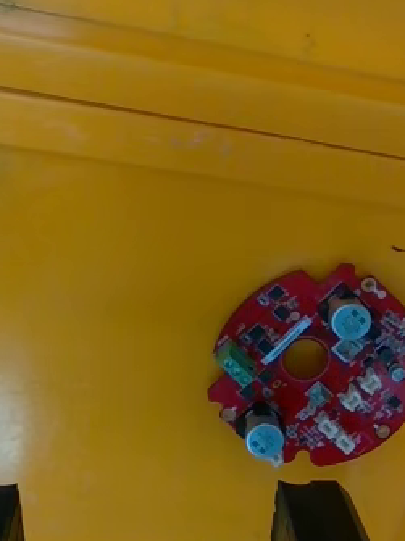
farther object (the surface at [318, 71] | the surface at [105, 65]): the surface at [318, 71]
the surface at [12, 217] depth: 249 mm
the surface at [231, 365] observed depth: 271 mm
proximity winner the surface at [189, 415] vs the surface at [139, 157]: the surface at [139, 157]
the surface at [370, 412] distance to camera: 293 mm
